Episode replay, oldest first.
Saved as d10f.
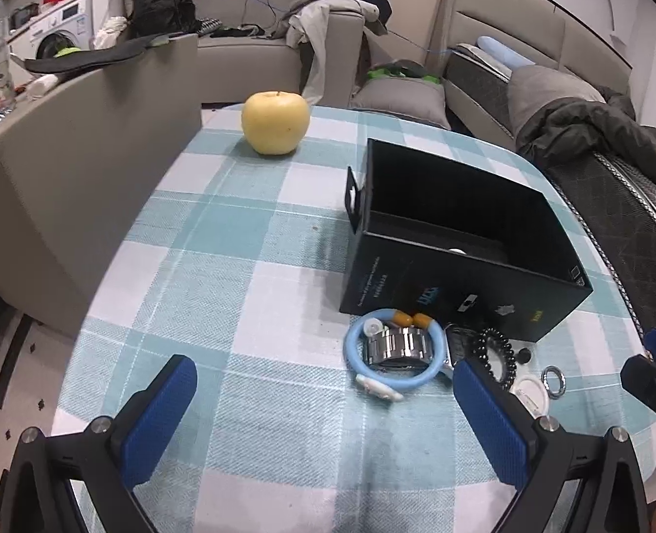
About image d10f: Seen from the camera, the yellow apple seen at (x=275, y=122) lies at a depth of 276 millimeters.
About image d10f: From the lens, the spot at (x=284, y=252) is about 229 millimeters away.
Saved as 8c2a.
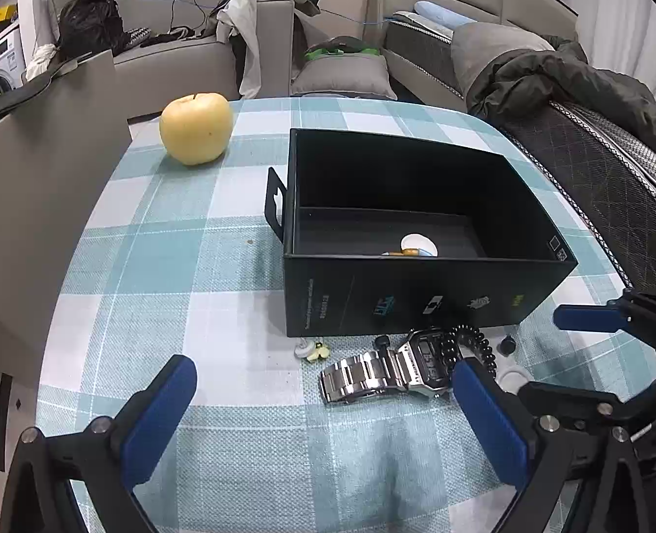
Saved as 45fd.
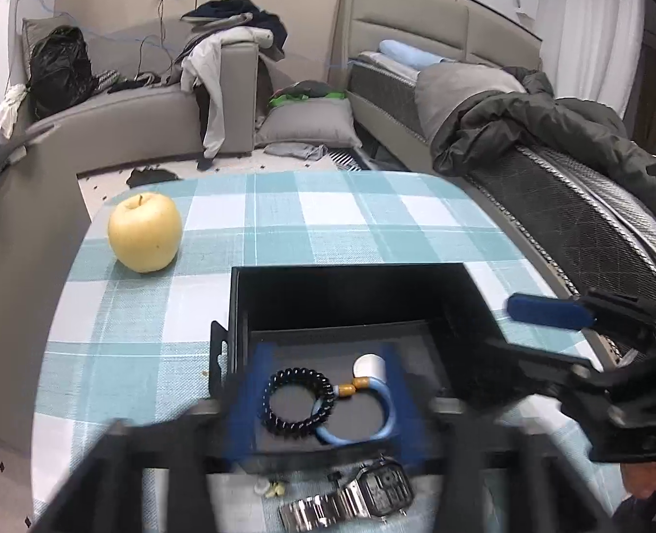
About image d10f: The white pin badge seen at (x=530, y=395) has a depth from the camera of 170 millimeters.
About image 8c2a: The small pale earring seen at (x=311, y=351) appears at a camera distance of 159 millimeters.
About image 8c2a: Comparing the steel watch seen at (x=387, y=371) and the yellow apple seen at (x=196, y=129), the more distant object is the yellow apple.
